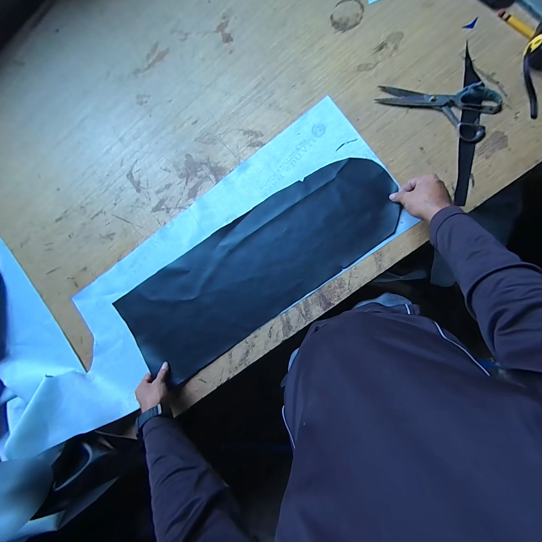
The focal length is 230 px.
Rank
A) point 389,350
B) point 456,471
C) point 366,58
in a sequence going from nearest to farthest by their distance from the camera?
point 456,471
point 389,350
point 366,58

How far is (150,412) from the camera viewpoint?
49.6 cm

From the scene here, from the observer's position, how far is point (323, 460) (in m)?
0.23

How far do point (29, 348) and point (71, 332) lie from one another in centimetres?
26.9

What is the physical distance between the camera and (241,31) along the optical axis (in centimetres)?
59.8

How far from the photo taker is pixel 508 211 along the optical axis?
981 millimetres

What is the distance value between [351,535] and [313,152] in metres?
0.62

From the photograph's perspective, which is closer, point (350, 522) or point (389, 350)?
point (350, 522)

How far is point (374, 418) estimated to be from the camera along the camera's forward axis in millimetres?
219

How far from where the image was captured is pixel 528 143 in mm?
485

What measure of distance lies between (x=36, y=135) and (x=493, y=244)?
1146mm

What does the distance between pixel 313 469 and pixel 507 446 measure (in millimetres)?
156

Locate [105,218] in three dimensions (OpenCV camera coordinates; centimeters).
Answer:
(-46.5, -14.7, 65.4)

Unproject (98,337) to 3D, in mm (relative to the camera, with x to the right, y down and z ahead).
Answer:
(-496, 191, 669)

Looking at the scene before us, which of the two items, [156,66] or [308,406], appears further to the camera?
[156,66]

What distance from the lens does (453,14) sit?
51.3 centimetres

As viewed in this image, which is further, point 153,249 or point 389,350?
point 153,249

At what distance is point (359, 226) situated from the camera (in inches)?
21.20

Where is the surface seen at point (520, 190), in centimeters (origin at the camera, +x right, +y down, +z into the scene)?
(102.4, -33.2, 95.5)

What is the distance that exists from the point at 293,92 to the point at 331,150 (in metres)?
0.18

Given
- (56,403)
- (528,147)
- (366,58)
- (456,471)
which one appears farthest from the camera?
(56,403)

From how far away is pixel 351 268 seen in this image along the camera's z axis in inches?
21.55

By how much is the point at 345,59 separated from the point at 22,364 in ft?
4.18
